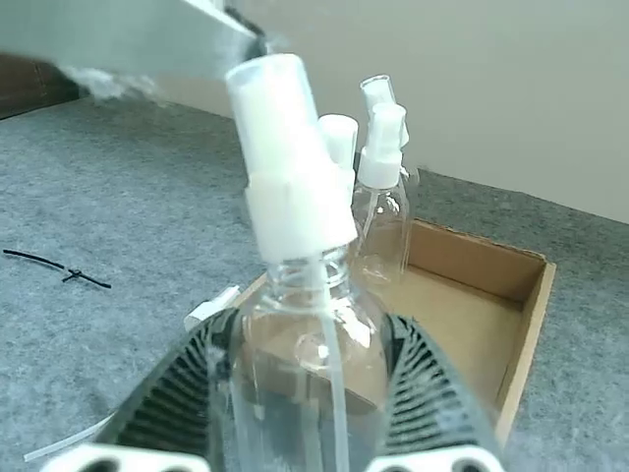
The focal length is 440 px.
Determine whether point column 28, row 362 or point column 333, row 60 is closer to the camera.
point column 28, row 362
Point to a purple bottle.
not in this picture
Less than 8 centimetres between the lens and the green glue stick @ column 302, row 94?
not in this picture
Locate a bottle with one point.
column 299, row 343
